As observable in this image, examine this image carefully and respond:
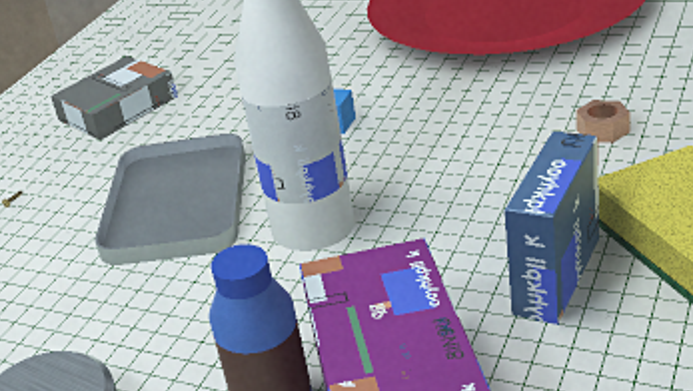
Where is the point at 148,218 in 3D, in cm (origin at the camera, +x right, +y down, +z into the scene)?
(-15.1, 1.8, 75.5)

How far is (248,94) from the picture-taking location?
2.105ft

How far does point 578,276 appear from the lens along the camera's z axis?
0.634 m

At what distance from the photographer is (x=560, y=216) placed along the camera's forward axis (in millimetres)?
578

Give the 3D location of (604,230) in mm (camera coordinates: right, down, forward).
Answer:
(161, 22, 674)

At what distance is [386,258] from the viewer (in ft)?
1.876

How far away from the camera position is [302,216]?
68.3 centimetres

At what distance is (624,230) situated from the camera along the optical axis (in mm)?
650

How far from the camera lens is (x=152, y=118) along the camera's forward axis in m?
0.897

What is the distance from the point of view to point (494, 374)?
1.906 feet

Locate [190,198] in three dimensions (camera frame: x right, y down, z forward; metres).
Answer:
(-0.121, 0.002, 0.770)

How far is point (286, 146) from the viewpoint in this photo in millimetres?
652
